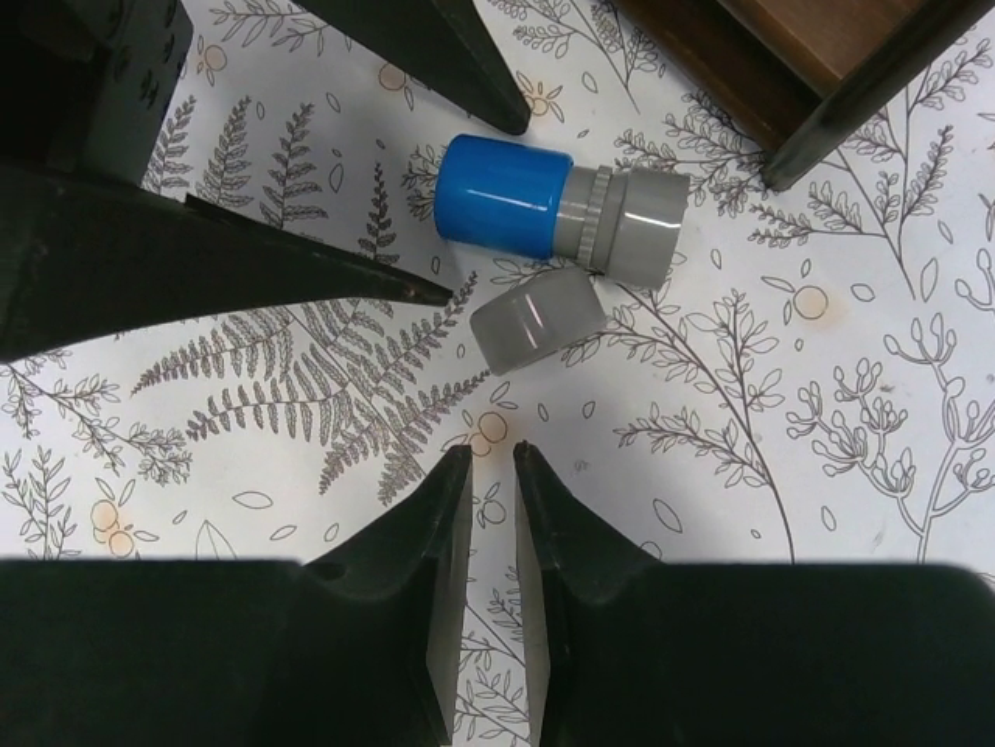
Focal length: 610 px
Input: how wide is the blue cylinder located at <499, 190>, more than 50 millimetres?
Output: No
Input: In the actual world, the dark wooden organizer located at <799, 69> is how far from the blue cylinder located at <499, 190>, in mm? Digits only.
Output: 69
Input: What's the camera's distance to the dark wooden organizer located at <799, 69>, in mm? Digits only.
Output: 126
